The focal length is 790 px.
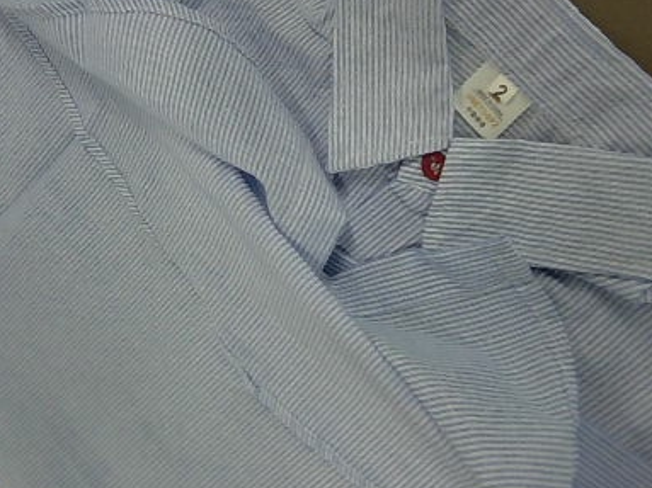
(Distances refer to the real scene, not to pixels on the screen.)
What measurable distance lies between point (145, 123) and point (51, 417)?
0.17 m

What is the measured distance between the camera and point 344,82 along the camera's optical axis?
322 mm

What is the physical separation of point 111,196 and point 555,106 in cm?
20.7

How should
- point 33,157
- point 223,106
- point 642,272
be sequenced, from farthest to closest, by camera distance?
point 33,157 > point 223,106 > point 642,272

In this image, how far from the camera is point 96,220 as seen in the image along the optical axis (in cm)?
38.1

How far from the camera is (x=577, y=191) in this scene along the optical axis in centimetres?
30.0

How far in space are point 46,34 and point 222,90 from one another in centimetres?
9.3

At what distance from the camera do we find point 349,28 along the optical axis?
0.32m

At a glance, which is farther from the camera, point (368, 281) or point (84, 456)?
point (84, 456)

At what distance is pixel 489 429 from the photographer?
29.1cm

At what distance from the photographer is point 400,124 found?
1.030ft

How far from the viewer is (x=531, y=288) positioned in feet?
1.02

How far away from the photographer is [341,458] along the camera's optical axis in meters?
0.34

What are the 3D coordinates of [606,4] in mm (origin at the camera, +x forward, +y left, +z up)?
(298, -107, 91)

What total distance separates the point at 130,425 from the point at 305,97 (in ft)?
0.61

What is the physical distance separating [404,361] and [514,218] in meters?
0.07

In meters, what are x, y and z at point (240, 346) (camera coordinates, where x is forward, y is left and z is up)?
(0.356, 0.038, -0.046)

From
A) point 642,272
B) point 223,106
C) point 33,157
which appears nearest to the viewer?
point 642,272

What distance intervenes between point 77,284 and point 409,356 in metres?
0.18

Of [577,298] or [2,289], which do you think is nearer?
[577,298]

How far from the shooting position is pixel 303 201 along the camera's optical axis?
32.3 cm

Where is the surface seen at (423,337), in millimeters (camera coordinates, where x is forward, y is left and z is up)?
(318, -38, -37)
